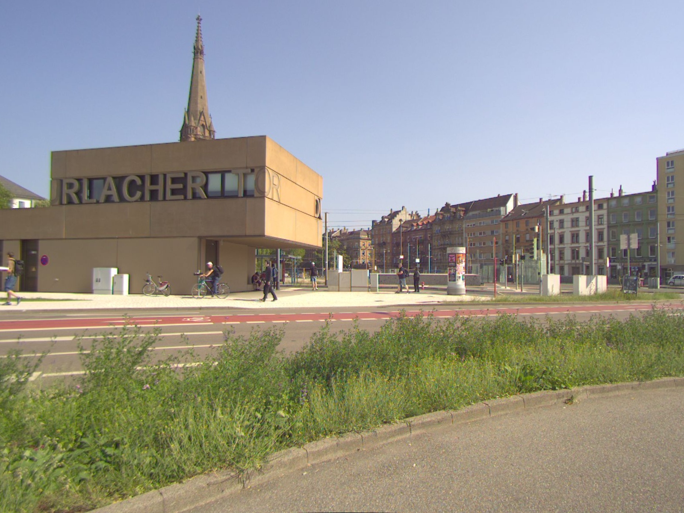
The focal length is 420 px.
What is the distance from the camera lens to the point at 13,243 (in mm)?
24053

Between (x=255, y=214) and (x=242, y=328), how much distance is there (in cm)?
1119

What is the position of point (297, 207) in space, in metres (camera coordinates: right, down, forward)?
(-2.63, -2.78, 24.91)

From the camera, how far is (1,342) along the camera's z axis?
7888 millimetres

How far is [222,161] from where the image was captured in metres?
20.8

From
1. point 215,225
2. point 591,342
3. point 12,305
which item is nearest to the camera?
point 591,342

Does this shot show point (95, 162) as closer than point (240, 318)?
No

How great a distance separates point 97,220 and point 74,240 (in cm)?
173

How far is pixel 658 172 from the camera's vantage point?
77868 millimetres

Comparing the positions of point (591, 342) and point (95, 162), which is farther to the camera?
point (95, 162)

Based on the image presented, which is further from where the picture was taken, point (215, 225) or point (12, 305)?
point (215, 225)

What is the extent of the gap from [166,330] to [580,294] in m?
19.3

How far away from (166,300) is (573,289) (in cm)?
2001

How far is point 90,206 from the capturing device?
22751 mm

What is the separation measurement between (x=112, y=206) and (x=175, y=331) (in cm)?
1614

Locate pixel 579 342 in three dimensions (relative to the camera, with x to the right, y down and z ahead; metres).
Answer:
(3.39, 1.17, 5.92)

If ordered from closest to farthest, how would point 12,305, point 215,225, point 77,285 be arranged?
1. point 12,305
2. point 215,225
3. point 77,285

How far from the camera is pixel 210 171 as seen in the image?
70.2 ft

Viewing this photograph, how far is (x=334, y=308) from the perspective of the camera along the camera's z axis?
1477cm

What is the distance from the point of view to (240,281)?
25.6 metres

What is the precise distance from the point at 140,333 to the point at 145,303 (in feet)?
22.7

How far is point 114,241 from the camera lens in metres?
22.4

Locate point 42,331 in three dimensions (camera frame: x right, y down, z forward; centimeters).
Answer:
(-633, 153, 902)
